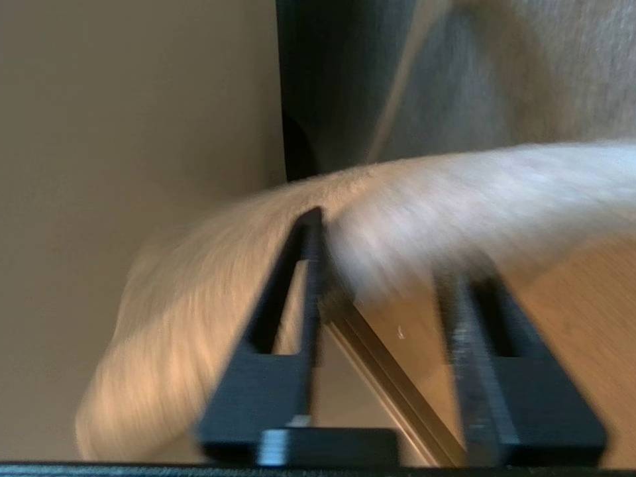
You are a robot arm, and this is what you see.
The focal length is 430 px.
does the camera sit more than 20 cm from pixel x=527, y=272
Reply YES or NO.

YES

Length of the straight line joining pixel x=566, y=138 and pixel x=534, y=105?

3.2 cm

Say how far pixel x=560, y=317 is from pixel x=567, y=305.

2.1 cm

